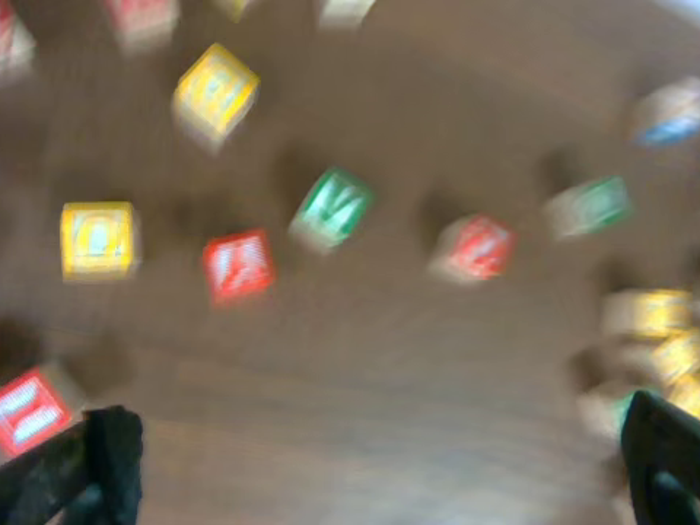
Which is further off, the spot at pixel (428, 435) or the spot at pixel (0, 299)? Answer: the spot at pixel (428, 435)
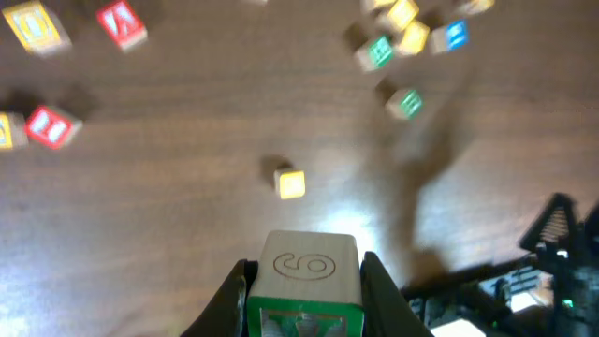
Which is further off, the spot at pixel (374, 16) or the spot at pixel (535, 293)? Answer: the spot at pixel (535, 293)
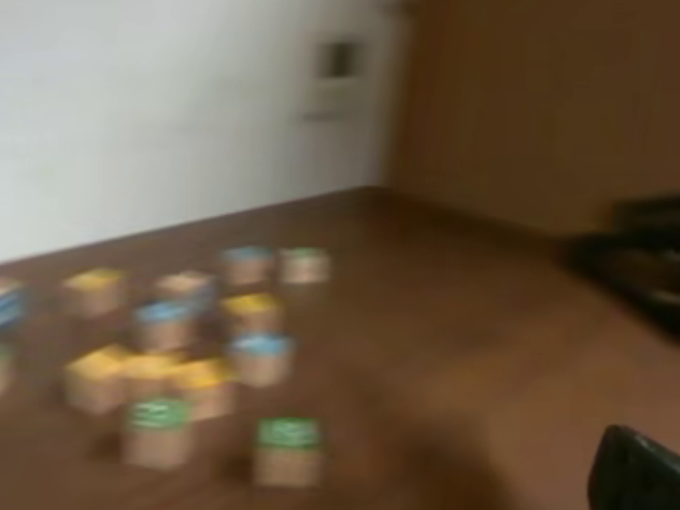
Which is further off, the spot at pixel (613, 404) or the spot at pixel (578, 24)? Answer: the spot at pixel (578, 24)
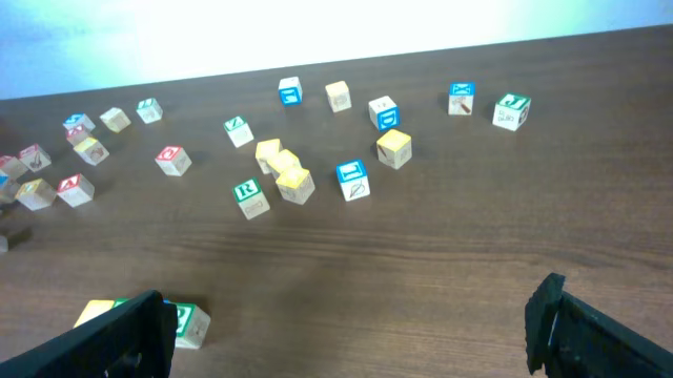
Which is further off, the spot at pixel (657, 102) or the spot at pixel (185, 91)? Answer: the spot at pixel (185, 91)
